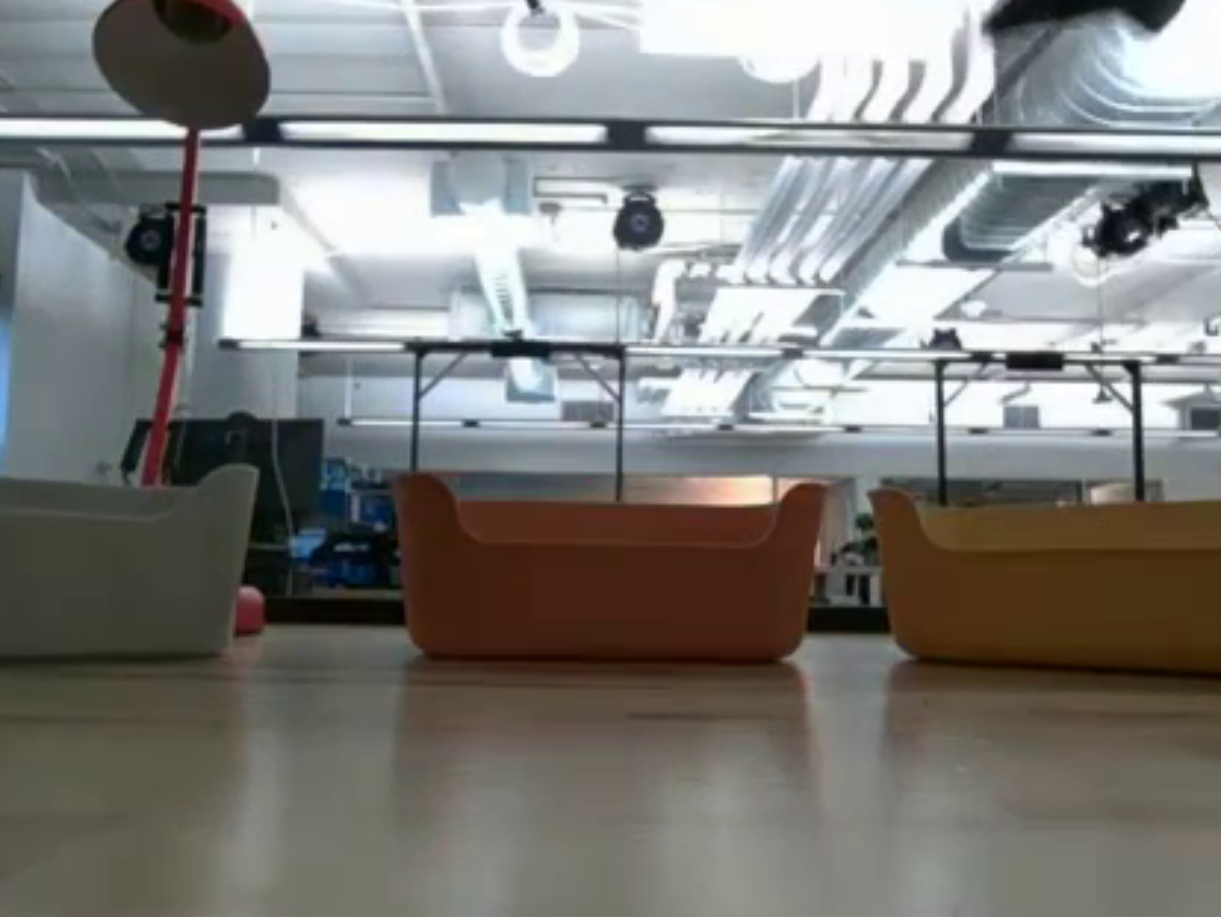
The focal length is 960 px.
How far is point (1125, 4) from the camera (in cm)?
50.8
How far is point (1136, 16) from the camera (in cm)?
54.3
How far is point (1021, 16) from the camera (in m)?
0.515
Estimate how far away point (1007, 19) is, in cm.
51.8
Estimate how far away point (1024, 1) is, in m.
0.516
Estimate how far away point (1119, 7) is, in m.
0.510
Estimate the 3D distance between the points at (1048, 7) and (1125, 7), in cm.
4.1
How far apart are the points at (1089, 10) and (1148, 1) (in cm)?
3.6
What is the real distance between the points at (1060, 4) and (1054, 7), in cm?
0.3
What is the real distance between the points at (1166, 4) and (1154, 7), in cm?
0.9
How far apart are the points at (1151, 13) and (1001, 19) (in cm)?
8.2
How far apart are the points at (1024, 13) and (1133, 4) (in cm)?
5.5
